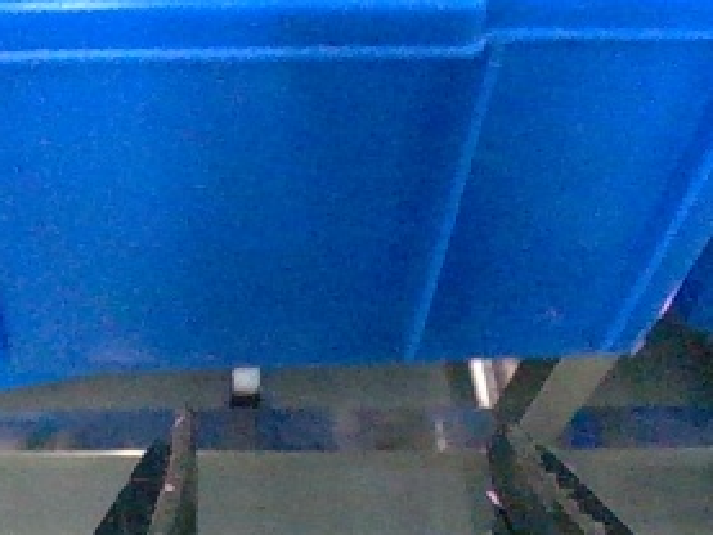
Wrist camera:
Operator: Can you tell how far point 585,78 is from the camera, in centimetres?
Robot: Point 585,78 sits about 25.8 cm away.
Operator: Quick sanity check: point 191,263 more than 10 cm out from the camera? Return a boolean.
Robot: true
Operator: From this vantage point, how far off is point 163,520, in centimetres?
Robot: About 8.1 cm.
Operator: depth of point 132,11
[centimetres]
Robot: Maybe 21.2 cm.
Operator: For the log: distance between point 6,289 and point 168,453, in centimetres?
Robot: Looks like 22.2 cm.
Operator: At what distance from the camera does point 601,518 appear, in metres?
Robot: About 0.082 m.
